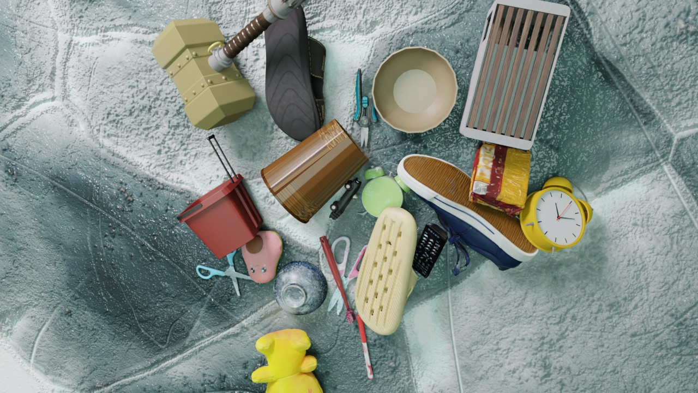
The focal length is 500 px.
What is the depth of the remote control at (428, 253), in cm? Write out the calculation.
Edge pixels: (439, 226), (416, 272)
Physical span across the view: about 9.6 cm
Span in the image = sqrt((439 - 416)^2 + (272 - 226)^2) = 51 px
Depth = focal length * physical span / span in the image = 500 * 9.6 / 51 = 94.1 cm
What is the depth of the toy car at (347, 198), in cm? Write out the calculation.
Edge pixels: (358, 178), (330, 218)
Physical span across the view: about 9.5 cm
Span in the image = sqrt((358 - 330)^2 + (218 - 178)^2) = 49 px
Depth = focal length * physical span / span in the image = 500 * 9.5 / 49 = 96.9 cm
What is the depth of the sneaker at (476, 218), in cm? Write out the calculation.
Edge pixels: (404, 156), (523, 261)
Physical span across the view: about 29.6 cm
Span in the image = sqrt((523 - 404)^2 + (261 - 156)^2) = 159 px
Depth = focal length * physical span / span in the image = 500 * 29.6 / 159 = 93.1 cm
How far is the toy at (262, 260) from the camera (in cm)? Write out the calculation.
Edge pixels: (261, 230), (261, 283)
Physical span across the view: about 10.8 cm
Span in the image = 283 - 230 = 53 px
Depth = focal length * physical span / span in the image = 500 * 10.8 / 53 = 101.9 cm
